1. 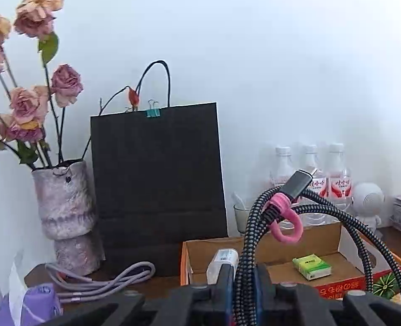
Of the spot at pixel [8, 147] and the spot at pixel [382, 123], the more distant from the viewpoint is the spot at pixel [382, 123].
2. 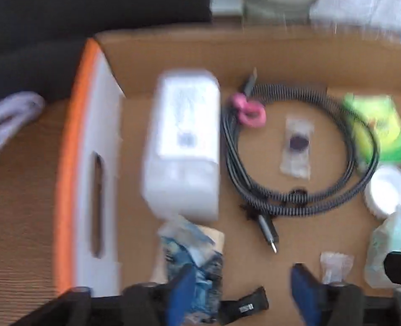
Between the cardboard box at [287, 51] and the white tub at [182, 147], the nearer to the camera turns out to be the white tub.
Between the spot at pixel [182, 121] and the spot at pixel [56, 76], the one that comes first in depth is the spot at pixel [182, 121].
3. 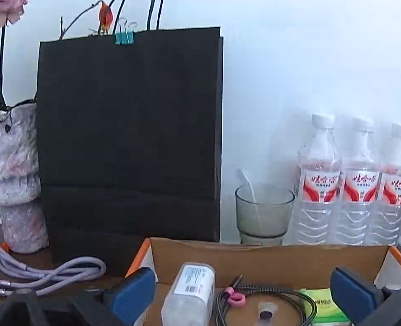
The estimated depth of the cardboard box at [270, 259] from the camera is 37.9 cm.
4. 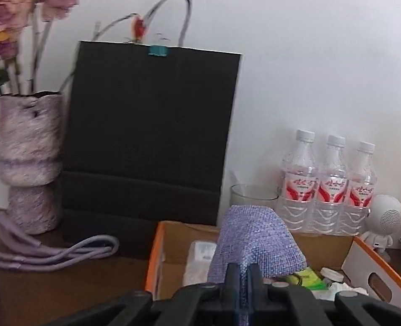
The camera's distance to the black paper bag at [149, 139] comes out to 45.8 cm.
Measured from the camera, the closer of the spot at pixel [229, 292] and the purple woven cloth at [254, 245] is the spot at pixel [229, 292].
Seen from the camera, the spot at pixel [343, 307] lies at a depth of 7.8 cm.
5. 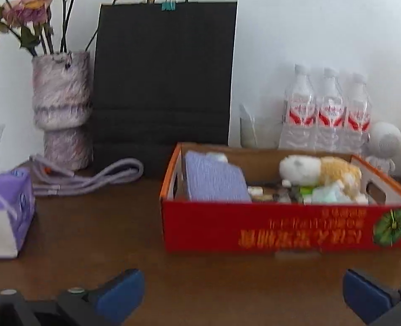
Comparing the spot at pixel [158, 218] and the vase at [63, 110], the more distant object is the vase at [63, 110].
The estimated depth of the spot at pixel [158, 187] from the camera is 55.2 cm.
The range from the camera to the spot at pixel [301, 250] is 36.2 cm.
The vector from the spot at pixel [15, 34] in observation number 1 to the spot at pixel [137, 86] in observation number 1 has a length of 39.4 cm.
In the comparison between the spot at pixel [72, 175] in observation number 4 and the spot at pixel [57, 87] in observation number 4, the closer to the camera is the spot at pixel [72, 175] in observation number 4.
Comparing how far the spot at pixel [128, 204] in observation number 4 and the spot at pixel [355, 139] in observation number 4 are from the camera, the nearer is the spot at pixel [128, 204] in observation number 4.
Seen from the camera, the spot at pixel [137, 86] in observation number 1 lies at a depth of 66.7 cm.
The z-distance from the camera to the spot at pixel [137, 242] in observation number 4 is 48.4 cm.
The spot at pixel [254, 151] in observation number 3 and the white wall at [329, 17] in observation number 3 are 23.8 cm apart.
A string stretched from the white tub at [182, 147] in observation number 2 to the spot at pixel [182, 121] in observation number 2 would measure 1.8 cm.
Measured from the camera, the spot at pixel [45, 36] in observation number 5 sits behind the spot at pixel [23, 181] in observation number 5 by 12.4 cm.
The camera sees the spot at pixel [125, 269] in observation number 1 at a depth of 60.5 cm.
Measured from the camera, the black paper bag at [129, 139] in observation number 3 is 37.8 cm away.
